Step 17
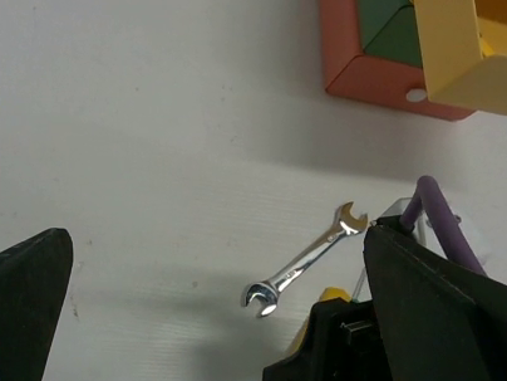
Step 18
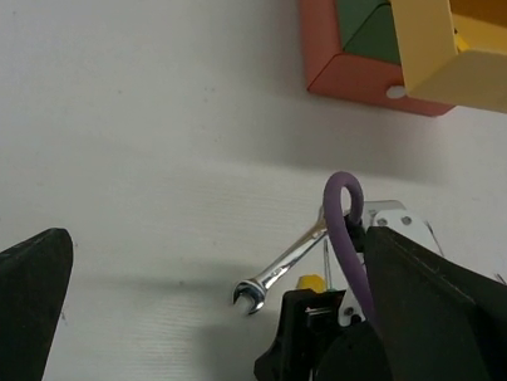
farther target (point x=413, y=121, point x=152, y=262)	Point x=413, y=121
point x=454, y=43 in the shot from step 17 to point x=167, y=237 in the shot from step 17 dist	26.3 centimetres
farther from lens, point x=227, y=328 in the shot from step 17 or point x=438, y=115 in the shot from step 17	Point x=438, y=115 in the shot from step 17
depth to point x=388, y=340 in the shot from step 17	13.1 centimetres
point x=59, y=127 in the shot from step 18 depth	41.3 centimetres
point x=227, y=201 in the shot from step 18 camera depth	44.7 centimetres
